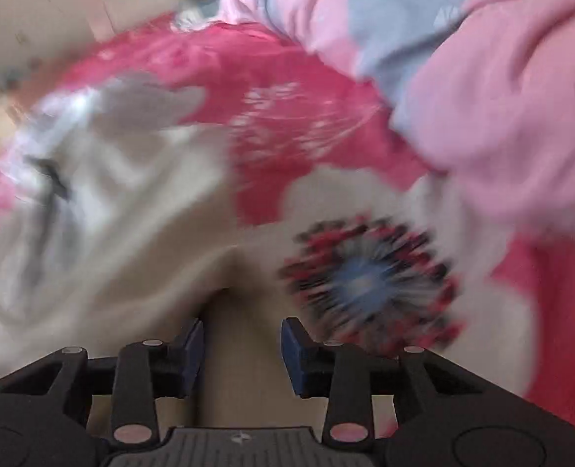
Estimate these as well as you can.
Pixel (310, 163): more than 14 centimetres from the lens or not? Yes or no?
Yes

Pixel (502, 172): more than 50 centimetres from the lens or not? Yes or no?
No

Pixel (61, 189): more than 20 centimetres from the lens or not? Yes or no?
Yes

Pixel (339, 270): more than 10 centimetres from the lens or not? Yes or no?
Yes

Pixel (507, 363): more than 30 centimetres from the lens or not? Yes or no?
No

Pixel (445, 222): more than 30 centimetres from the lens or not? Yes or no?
No

